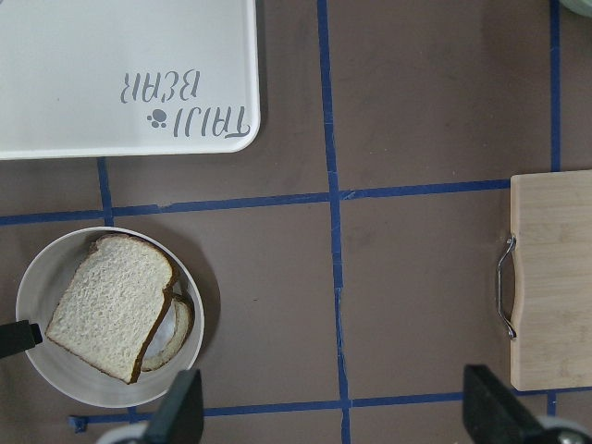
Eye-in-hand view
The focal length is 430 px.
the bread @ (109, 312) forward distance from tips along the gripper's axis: 27.0 cm
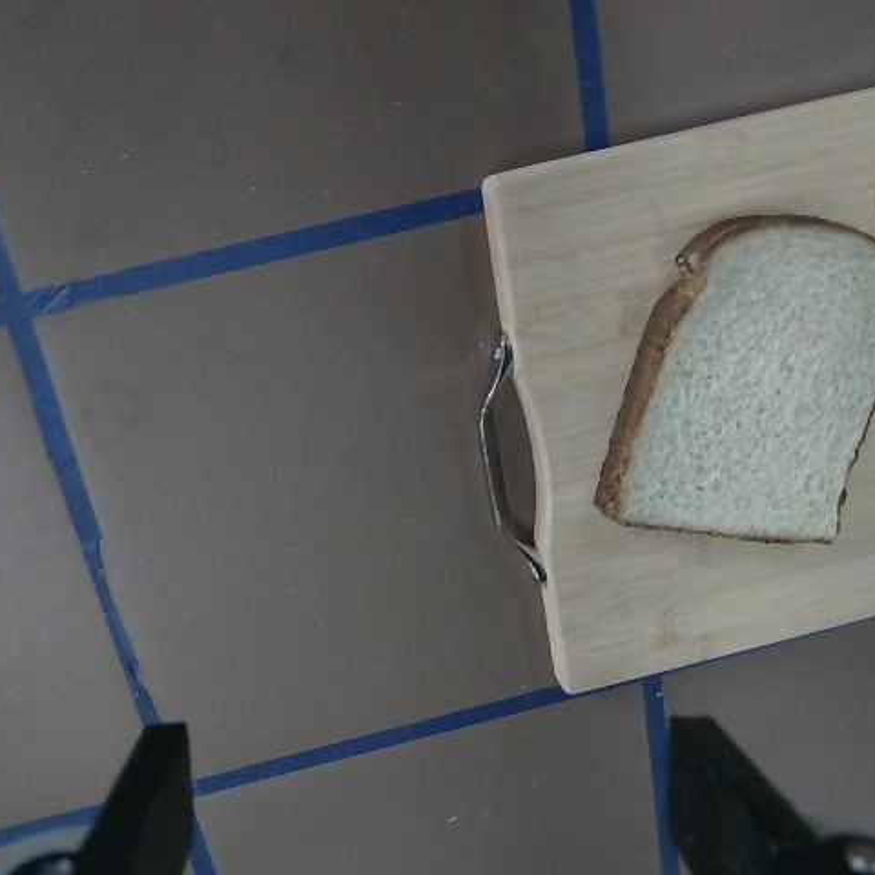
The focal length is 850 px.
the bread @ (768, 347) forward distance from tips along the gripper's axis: 18.9 cm
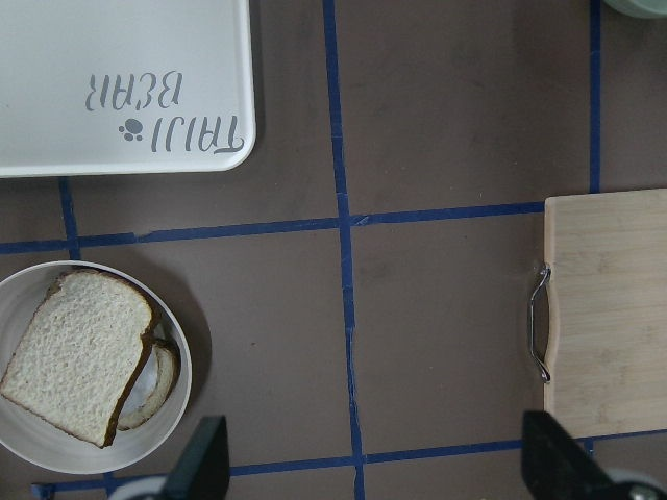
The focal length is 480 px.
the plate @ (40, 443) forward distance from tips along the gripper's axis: 27.1 cm
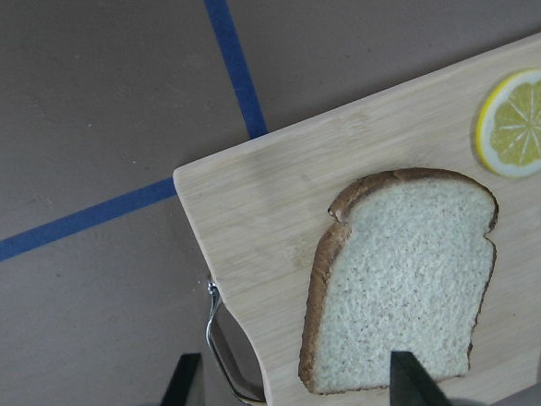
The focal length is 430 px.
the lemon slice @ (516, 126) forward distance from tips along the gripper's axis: 7.8 cm
